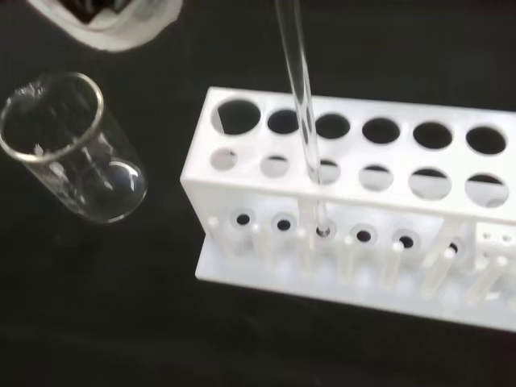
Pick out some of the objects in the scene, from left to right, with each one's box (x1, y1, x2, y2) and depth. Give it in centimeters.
glass beaker: [0, 73, 147, 223]; 34.7 cm
white test tube rack: [181, 88, 516, 331]; 26.3 cm
glass tube: [276, 0, 330, 236]; 17.8 cm

